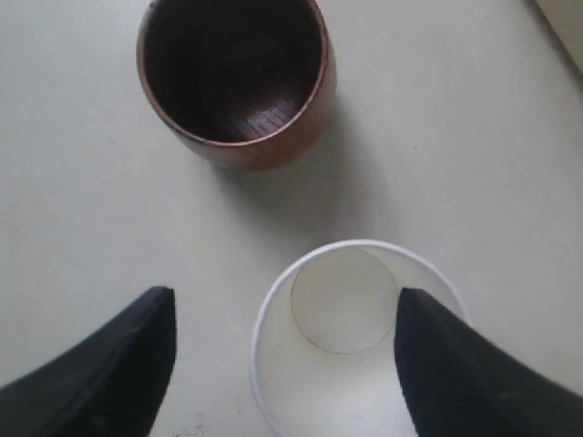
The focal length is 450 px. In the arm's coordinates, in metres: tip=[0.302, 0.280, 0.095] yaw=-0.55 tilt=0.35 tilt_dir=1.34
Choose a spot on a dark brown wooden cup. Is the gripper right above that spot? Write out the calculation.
Dark brown wooden cup: pixel (233, 82)
Going straight down, the gripper lands at: (308, 258)
Error right in the picture ~ -0.038 m
Error up in the picture ~ 0.085 m
Picture right, in the arm's axes = (cos(yaw), sin(yaw)) = (cos(-0.55), sin(-0.55)) = (0.853, -0.523)
Picture up, in the arm's axes = (-sin(yaw), cos(yaw)) = (0.523, 0.853)
Move = error right * picture right + error up * picture up = -0.038 * (0.853, -0.523) + 0.085 * (0.523, 0.853) = (0.012, 0.092) m
Goal = tip + move = (0.302, 0.280) + (0.012, 0.092) = (0.314, 0.372) m
Length of the move = sqrt(0.012**2 + 0.092**2) = 0.093 m
Lined up (within 0.02 m)? 0.093 >= 0.02, so no
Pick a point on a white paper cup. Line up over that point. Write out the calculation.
White paper cup: pixel (355, 364)
Going straight down, the gripper lands at: (308, 258)
Error right in the picture ~ 0.023 m
Error up in the picture ~ -0.047 m
Picture right, in the arm's axes = (cos(yaw), sin(yaw)) = (cos(-0.55), sin(-0.55)) = (0.853, -0.523)
Picture up, in the arm's axes = (-sin(yaw), cos(yaw)) = (0.523, 0.853)
Move = error right * picture right + error up * picture up = 0.023 * (0.853, -0.523) + (-0.047) * (0.523, 0.853) = (-0.005, -0.052) m
Goal = tip + move = (0.302, 0.280) + (-0.005, -0.052) = (0.297, 0.228) m
Length of the move = sqrt((-0.005)**2 + (-0.052)**2) = 0.052 m
Lined up already (within 0.02 m)? 0.052 >= 0.02, so no
